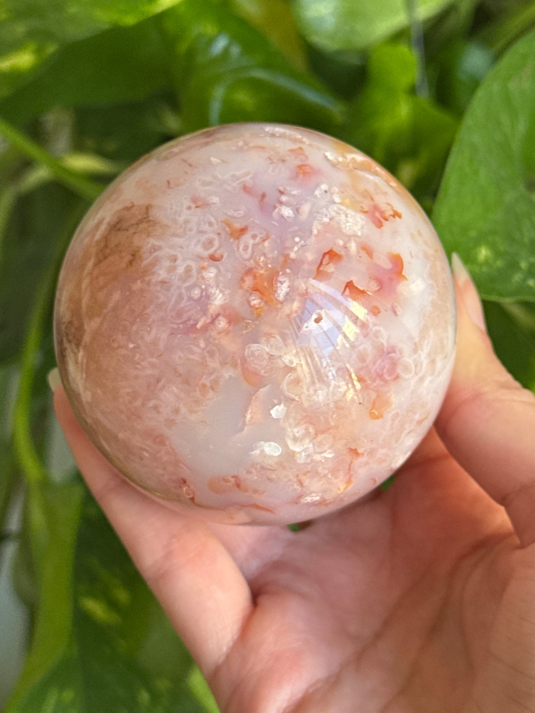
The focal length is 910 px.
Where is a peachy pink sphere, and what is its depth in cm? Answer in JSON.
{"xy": [257, 323], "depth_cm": 15.1}
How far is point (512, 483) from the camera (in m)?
0.182
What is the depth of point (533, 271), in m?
0.184
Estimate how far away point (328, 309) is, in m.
0.151
